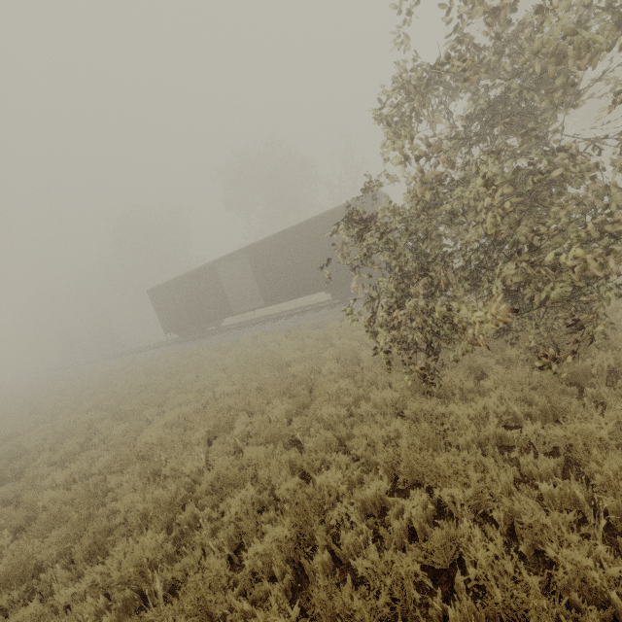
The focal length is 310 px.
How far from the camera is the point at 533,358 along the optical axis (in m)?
6.20

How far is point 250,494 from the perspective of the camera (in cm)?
480

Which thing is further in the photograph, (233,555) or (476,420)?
(476,420)

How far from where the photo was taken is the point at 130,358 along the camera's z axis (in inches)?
1114

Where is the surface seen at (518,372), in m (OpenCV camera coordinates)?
(3.81, 1.13, 5.70)

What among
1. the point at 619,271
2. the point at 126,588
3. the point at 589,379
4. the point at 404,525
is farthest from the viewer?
the point at 589,379

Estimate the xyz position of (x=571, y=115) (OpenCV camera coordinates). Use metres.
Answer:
(17.42, -13.08, 20.77)

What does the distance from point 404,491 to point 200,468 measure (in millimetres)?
4402

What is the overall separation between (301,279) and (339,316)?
3056mm

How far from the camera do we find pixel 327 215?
1509cm

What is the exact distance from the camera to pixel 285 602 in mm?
3400

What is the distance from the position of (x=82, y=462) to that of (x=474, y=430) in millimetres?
9785

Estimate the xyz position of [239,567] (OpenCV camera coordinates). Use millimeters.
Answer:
(-985, 3532, 4289)

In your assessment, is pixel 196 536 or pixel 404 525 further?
pixel 196 536

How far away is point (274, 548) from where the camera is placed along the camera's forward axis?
385 centimetres

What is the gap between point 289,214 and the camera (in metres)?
33.8

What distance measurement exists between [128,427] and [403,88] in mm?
11898

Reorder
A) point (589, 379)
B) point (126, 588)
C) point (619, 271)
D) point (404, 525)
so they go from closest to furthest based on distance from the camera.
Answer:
point (404, 525), point (126, 588), point (619, 271), point (589, 379)

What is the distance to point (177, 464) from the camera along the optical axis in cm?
683

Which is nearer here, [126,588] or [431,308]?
[126,588]
